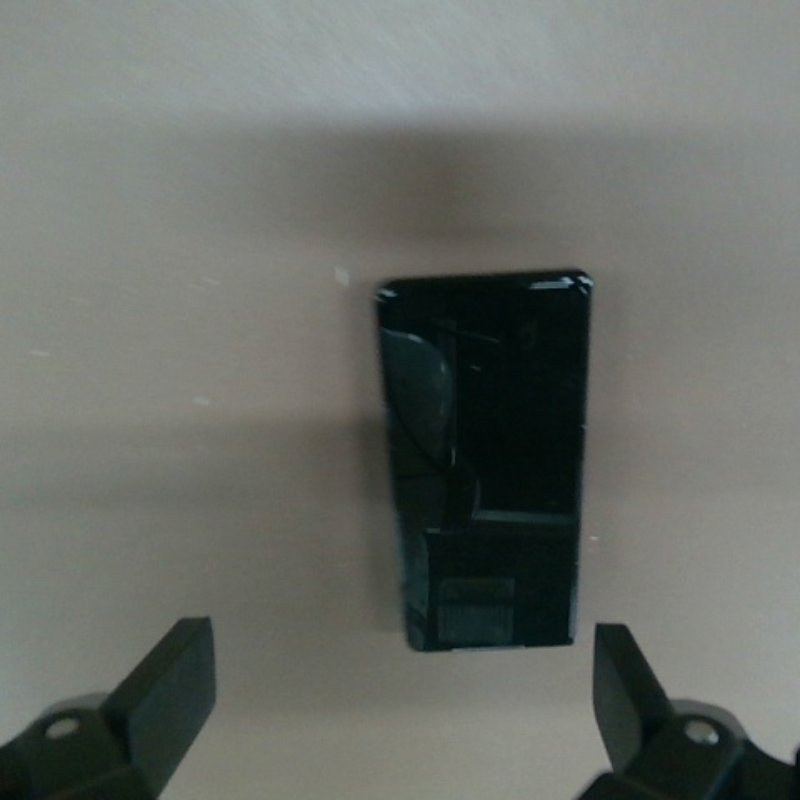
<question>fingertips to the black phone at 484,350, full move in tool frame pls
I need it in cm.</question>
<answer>2.2 right, 7.0 up, 6.2 forward</answer>
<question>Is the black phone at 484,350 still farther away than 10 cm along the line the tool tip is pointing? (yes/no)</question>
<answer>No.</answer>
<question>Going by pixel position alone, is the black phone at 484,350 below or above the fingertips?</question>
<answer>Above.</answer>
